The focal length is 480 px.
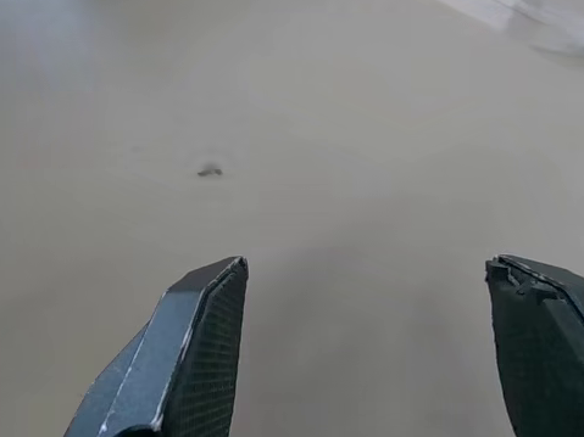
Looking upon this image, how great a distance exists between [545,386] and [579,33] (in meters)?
0.263

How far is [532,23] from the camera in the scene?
0.868 ft

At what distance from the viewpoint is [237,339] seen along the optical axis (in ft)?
0.296

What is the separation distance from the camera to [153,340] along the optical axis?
68mm

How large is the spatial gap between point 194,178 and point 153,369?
113mm

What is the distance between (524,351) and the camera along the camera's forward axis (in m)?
0.078

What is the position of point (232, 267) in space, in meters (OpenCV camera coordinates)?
(-0.011, 0.009, 0.092)

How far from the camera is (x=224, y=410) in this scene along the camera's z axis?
7.9cm

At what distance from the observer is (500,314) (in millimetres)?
91

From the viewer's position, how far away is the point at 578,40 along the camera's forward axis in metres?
0.257

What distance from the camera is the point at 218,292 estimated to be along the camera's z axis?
0.080 m

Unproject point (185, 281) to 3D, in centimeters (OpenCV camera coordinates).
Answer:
(-1.8, 1.1, 8.2)

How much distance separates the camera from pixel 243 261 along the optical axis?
0.317 feet

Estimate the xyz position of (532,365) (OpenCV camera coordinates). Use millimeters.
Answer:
(39, 24, 75)

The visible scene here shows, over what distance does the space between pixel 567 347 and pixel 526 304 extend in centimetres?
1.5
